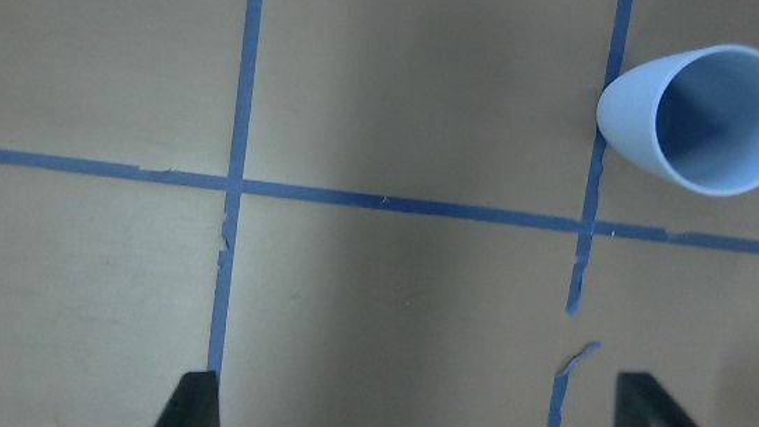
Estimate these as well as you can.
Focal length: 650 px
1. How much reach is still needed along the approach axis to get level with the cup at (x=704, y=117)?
25.3 centimetres
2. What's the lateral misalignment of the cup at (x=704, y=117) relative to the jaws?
right by 20.3 centimetres
